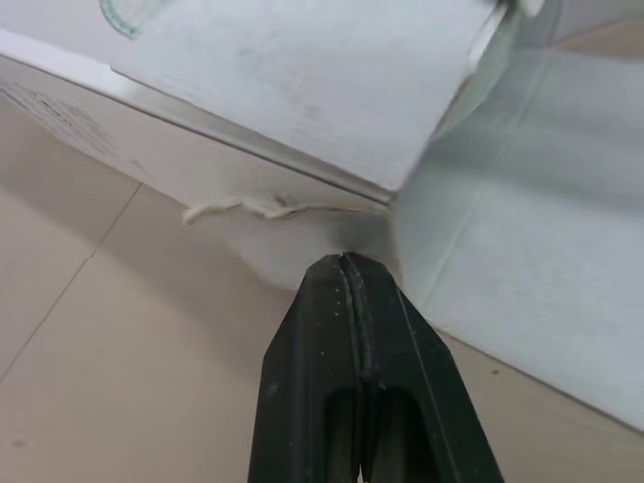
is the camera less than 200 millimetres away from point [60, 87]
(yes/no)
yes
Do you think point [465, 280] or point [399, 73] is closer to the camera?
point [399, 73]
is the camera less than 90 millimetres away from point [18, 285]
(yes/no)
no
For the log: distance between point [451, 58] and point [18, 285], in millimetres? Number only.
228
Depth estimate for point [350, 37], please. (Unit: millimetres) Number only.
84
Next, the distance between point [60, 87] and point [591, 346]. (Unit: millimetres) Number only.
191
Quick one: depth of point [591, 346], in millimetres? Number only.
127
